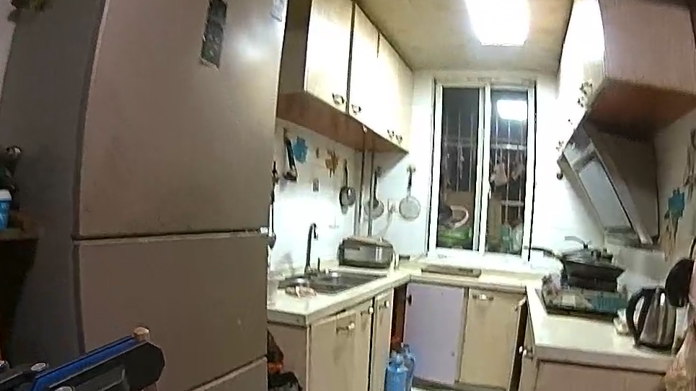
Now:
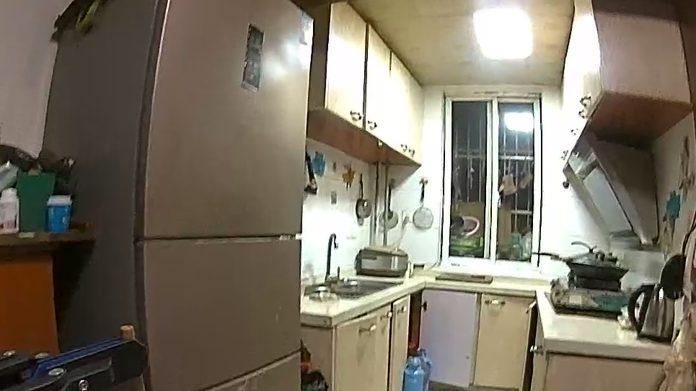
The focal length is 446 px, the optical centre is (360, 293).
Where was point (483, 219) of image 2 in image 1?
[473, 210]
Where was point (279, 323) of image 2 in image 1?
[242, 327]
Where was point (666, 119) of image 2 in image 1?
[673, 110]
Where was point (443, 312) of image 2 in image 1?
[428, 306]
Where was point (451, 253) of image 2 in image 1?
[439, 244]
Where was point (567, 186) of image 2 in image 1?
[561, 177]
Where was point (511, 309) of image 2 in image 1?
[499, 305]
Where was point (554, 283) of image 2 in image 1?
[546, 280]
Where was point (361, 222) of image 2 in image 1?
[345, 210]
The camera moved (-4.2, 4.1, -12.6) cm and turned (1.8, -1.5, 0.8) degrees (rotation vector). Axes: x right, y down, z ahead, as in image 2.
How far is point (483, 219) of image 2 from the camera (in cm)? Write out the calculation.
Same point in image 1: (473, 210)
Lens distortion: small
With the camera's turn undone = (473, 210) rotated by (-1.8, 1.5, -0.8) degrees = (484, 222)
Shift in y = 222 - 219 = 3 px, too small to triangulate
Estimated depth ~ 341.6 cm
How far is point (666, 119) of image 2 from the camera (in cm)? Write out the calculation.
Same point in image 1: (673, 110)
Lens distortion: too large to triangulate
Estimated depth ~ 137.8 cm
